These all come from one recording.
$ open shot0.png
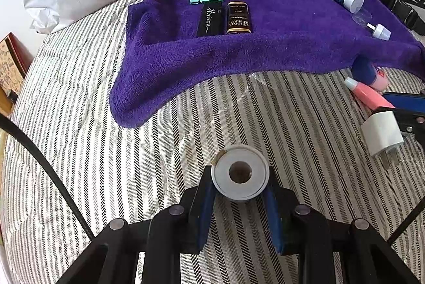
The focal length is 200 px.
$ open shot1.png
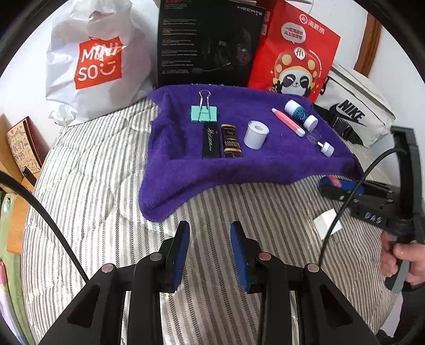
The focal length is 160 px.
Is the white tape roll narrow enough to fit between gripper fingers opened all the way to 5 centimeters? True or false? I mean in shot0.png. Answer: true
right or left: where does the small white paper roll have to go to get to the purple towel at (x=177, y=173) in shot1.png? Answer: left
